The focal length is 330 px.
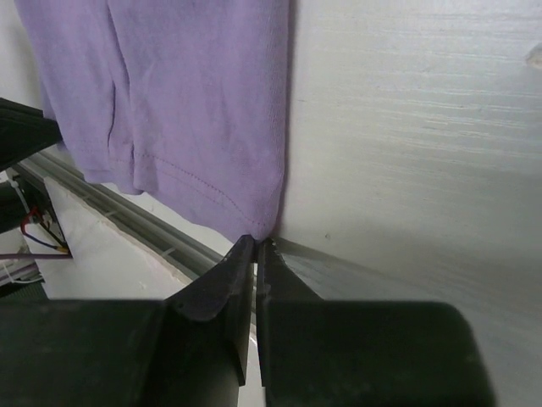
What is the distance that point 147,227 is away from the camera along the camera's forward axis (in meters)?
0.24

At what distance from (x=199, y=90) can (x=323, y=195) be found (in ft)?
0.23

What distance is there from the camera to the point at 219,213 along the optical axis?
16.2 centimetres

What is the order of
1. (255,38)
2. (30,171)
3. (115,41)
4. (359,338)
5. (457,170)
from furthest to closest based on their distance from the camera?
(30,171), (115,41), (255,38), (457,170), (359,338)

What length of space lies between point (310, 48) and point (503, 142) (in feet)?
0.19

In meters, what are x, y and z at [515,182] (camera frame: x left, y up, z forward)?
(-0.059, 0.006, 0.079)

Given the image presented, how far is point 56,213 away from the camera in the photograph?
392 mm

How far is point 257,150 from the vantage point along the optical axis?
12.8 centimetres

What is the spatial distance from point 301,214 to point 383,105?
5.3 cm

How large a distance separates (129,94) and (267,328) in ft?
0.56

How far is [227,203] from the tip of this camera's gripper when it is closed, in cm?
2.4

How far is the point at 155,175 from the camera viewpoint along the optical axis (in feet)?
0.64

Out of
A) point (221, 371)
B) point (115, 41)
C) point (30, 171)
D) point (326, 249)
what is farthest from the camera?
point (30, 171)

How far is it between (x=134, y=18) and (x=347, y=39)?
4.26 inches

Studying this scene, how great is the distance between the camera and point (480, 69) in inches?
2.95

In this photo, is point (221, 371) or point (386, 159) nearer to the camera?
point (221, 371)

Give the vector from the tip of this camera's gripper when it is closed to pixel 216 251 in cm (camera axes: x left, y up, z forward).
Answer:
(2.5, -0.8, 3.9)

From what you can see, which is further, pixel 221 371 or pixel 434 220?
pixel 434 220

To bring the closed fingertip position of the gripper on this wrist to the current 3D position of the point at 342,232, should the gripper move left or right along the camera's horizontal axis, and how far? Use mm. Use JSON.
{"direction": "right", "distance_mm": 32}

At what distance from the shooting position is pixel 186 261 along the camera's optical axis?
22.4 cm

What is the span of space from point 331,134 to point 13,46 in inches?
12.83

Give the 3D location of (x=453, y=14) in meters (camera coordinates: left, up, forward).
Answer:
(-0.041, 0.044, 0.074)

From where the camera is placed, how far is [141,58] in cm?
15.9

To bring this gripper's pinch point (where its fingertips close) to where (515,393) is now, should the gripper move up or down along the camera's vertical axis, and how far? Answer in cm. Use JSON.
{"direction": "down", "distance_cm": 4.0}

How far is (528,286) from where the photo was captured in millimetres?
86

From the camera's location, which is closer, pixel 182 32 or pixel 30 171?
pixel 182 32

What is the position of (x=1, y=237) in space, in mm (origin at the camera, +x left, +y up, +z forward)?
(347, -38, 421)
